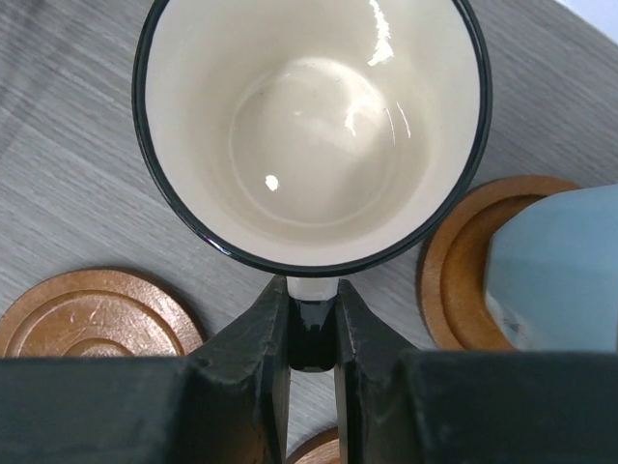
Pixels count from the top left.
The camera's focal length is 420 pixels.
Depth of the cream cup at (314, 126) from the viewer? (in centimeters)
Approx. 12.6 cm.

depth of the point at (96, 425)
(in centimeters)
Approx. 3.1 cm.

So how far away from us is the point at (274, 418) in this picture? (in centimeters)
Approx. 7.9 cm.

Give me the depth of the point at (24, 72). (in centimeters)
Approx. 20.8 cm.

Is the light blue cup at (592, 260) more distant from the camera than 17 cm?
No.

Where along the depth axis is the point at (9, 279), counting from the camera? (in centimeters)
Approx. 21.2 cm.

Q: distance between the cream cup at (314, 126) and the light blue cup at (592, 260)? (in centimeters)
Approx. 8.9 cm.

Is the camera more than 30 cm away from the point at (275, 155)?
No.

